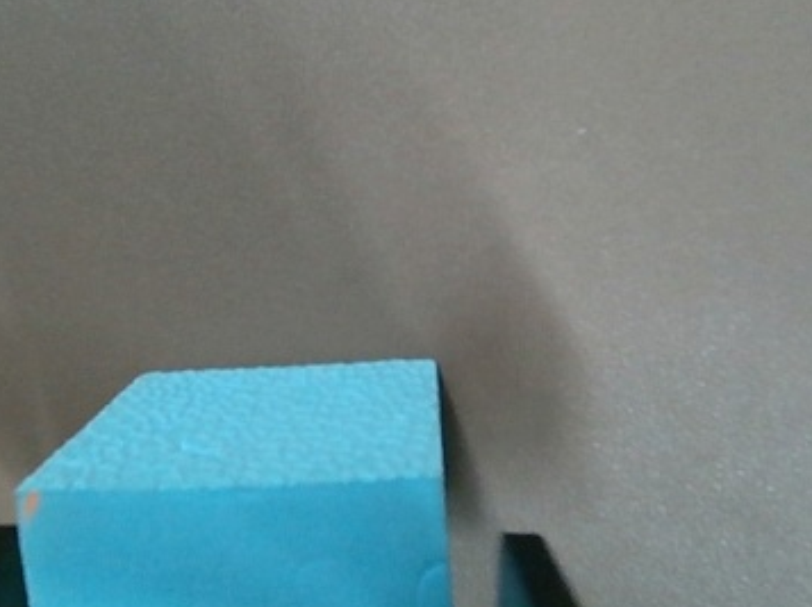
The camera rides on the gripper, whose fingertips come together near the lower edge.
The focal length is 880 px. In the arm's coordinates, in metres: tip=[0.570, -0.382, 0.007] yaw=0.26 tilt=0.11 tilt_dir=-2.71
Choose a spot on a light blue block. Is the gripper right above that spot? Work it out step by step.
Light blue block: at (239, 583)
Going straight down, the gripper lands at: (265, 583)
Error right in the picture ≈ 0.005 m (as if seen from straight overhead; perspective puts the point's pixel left of the landing spot)
Error up in the picture ≈ 0.022 m
Picture right, in the arm's axes = (cos(yaw), sin(yaw)) = (cos(0.26), sin(0.26)) = (0.966, 0.257)
Picture up, in the arm's axes = (-sin(yaw), cos(yaw)) = (-0.257, 0.966)
Move = error right · picture right + error up · picture up = 0.005 · (0.966, 0.257) + 0.022 · (-0.257, 0.966) = (-0.001, 0.023) m
New position = tip + move = (0.570, -0.382) + (-0.001, 0.023) = (0.569, -0.359) m
Distance to move = √((-0.001)² + 0.023²) = 0.023 m
Lined up (within 0.02 m)? 0.023 ≥ 0.02, so no
